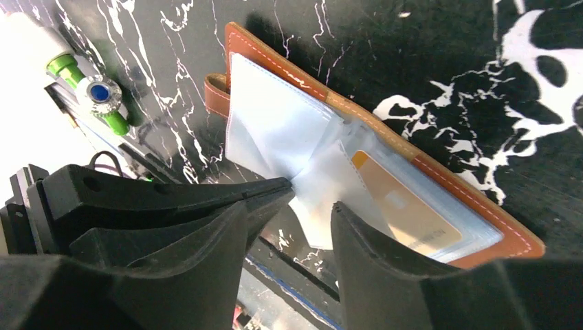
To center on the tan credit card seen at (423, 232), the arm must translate right.
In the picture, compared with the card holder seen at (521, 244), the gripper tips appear higher.
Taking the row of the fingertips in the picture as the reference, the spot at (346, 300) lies below it.
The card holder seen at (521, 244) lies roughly 4 in from the fingertips.
